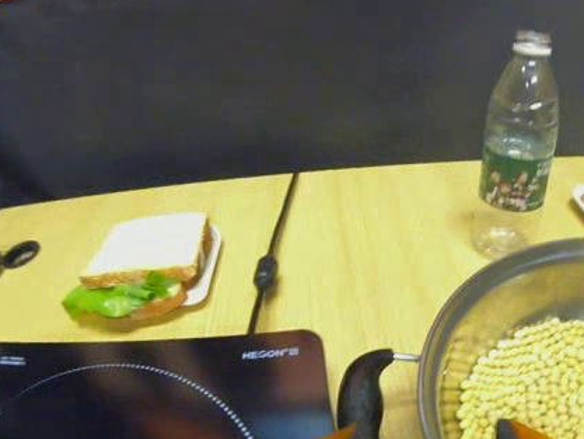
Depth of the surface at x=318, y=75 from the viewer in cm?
55.8

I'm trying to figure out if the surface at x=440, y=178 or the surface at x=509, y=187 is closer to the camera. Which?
surface at x=509, y=187

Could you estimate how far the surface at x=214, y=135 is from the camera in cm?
61.1

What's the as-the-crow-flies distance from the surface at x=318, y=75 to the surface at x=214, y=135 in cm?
16.8

